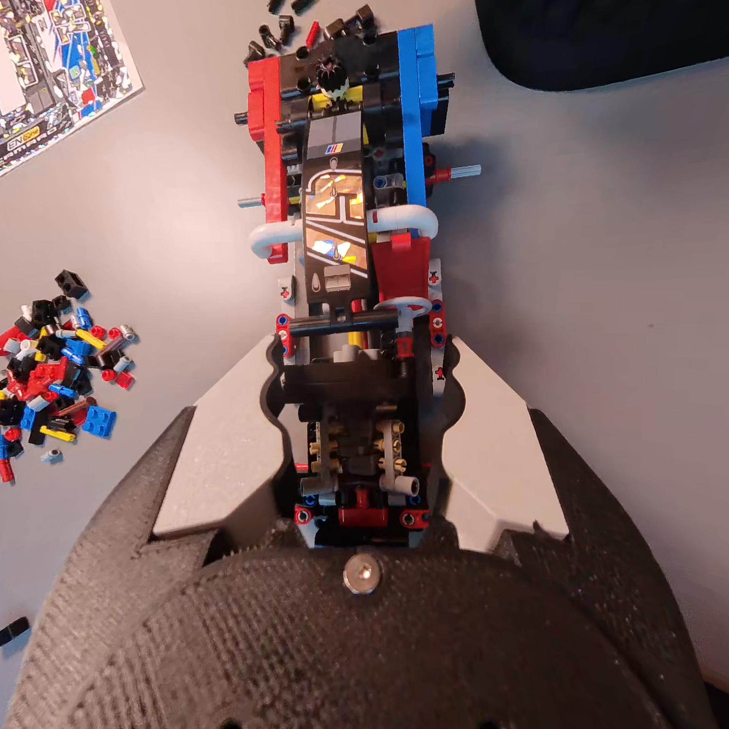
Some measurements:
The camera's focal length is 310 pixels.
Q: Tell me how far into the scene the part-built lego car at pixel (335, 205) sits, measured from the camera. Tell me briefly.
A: Somewhere near 0.112 metres.
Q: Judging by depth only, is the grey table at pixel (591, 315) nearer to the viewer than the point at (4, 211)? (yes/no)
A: Yes.
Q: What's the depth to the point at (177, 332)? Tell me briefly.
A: Close to 0.194 metres.
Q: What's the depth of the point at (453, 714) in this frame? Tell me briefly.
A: I'd estimate 0.037 metres.
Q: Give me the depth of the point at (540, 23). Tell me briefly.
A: 0.159 metres, roughly.
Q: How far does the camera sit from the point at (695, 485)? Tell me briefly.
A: That's 0.142 metres.
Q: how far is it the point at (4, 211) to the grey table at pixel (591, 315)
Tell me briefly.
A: Just about 0.400 metres.
